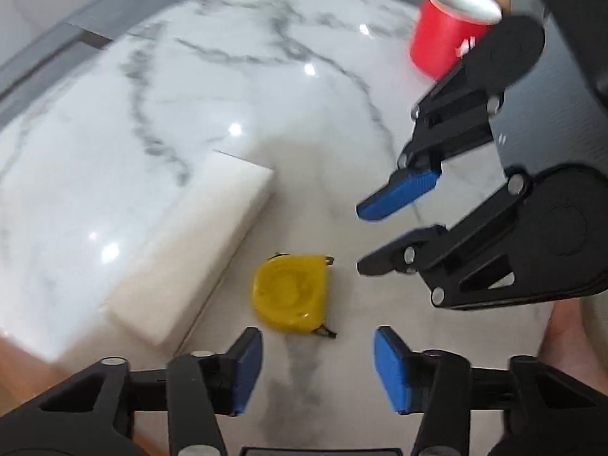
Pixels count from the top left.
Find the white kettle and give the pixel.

not in view

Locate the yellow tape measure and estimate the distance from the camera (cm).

(289, 292), 23.7 centimeters

